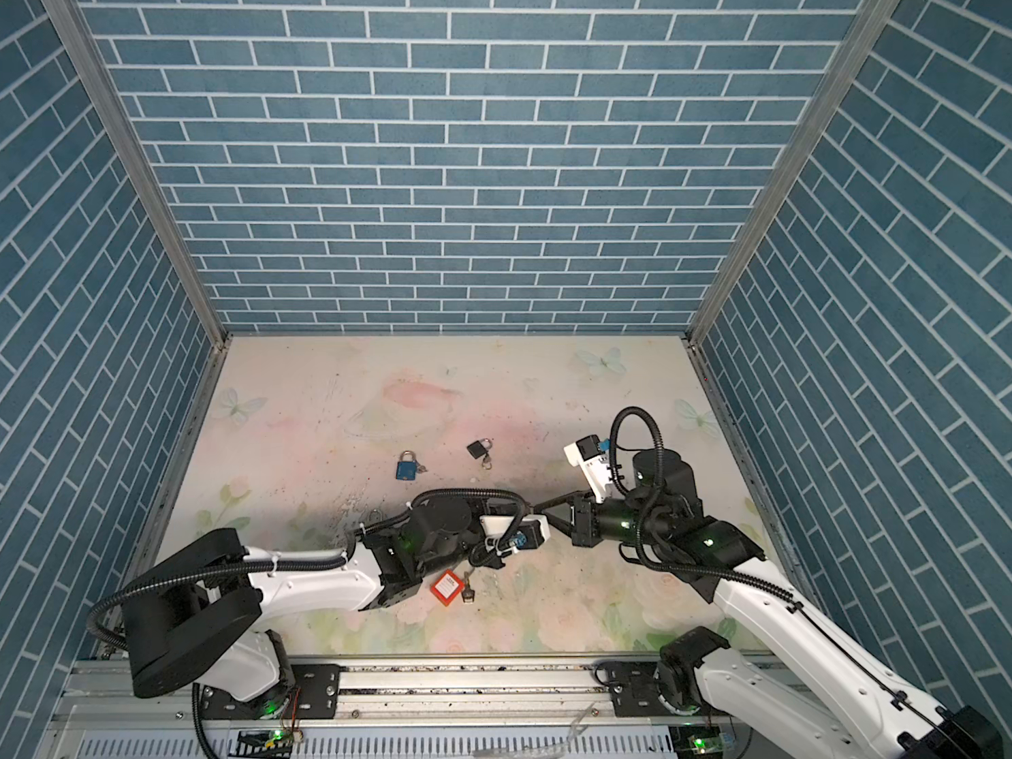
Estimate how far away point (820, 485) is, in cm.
87.3
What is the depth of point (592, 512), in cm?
66.9
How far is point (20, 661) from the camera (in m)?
0.673
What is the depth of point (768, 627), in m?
0.508
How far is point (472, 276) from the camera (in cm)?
113.5
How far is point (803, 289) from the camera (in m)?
0.916
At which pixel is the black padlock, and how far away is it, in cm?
(477, 449), 102.6 cm
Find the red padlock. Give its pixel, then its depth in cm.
(447, 587), 83.9 cm
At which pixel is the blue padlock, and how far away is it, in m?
(406, 468), 0.993 m
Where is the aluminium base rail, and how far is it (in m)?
(581, 718), 0.732 m
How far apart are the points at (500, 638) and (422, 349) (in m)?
0.657
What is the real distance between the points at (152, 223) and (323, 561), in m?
0.812
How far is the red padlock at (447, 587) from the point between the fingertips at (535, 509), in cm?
21.6
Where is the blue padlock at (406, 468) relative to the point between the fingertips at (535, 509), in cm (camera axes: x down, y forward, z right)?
-2.1, 23.6, -21.1
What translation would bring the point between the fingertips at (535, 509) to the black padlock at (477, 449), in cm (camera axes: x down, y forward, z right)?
-5.4, 26.9, -6.7
